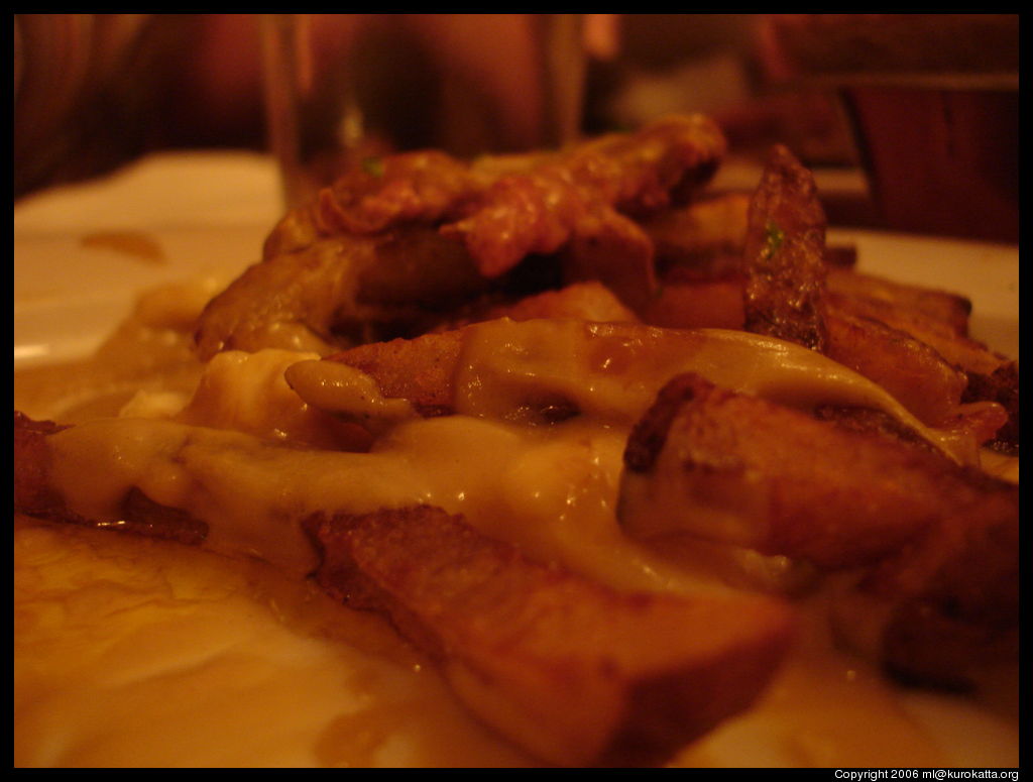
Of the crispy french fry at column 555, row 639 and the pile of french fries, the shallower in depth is the crispy french fry.
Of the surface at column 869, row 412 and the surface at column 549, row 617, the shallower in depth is the surface at column 549, row 617.
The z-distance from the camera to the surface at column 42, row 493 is 20.4 centimeters.
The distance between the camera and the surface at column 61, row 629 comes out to 18.3 centimeters.
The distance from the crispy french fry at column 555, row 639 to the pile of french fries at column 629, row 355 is 5.0 centimeters.
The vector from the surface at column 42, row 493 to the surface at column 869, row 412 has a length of 12.1 centimeters.
